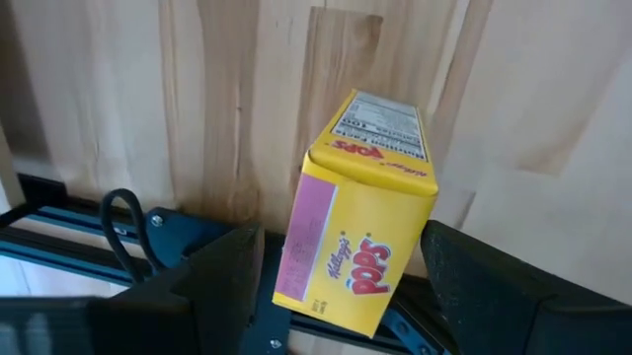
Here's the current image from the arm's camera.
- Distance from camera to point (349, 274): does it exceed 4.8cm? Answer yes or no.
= Yes
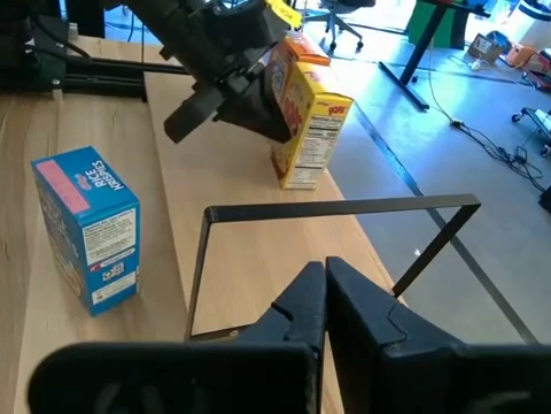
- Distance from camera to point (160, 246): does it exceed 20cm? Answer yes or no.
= Yes
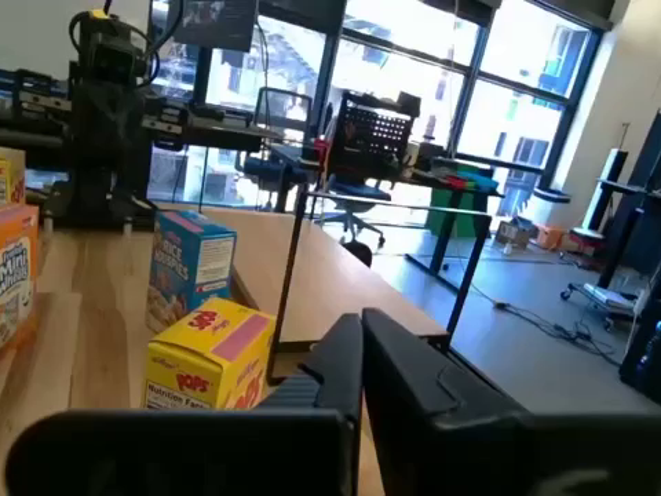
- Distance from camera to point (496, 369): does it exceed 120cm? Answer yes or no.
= Yes
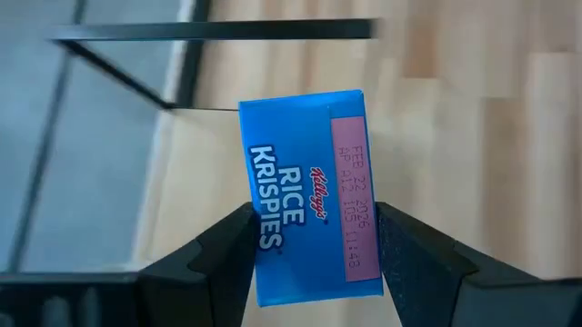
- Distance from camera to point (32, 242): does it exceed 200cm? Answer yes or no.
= No
